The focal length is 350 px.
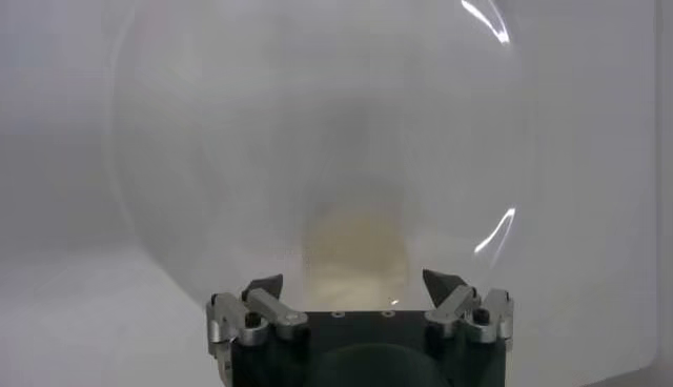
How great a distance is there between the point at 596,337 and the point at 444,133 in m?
0.264

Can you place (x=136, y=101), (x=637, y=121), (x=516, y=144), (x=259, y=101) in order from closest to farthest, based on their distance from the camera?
(x=136, y=101)
(x=259, y=101)
(x=516, y=144)
(x=637, y=121)

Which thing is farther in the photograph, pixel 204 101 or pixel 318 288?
pixel 318 288

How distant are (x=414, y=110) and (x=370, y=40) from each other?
0.064 metres

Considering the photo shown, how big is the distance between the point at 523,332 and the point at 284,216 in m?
0.248

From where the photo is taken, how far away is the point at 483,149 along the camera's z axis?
0.294 metres

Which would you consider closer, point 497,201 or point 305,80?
point 305,80

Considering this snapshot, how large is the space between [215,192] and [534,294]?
29.6 cm

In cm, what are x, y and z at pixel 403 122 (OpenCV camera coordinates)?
(5.1, -6.2, 27.7)

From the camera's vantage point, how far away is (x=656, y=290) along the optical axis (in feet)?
1.181

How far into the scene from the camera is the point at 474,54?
27.8cm

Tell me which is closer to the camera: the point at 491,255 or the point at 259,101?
the point at 259,101

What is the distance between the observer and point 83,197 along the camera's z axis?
0.228 meters

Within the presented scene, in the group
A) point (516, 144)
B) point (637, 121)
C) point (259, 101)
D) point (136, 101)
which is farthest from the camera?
point (637, 121)

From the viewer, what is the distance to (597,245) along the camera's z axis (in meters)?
0.337

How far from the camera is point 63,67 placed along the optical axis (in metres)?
0.222

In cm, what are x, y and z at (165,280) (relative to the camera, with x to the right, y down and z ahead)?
(-12.2, 5.7, 24.3)

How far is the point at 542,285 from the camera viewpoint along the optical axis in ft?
1.058

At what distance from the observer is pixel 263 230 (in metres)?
0.255

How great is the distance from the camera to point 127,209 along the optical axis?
233 mm

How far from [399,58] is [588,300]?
296mm

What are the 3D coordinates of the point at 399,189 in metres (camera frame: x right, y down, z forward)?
(0.048, -0.008, 0.279)

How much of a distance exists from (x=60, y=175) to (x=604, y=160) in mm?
454
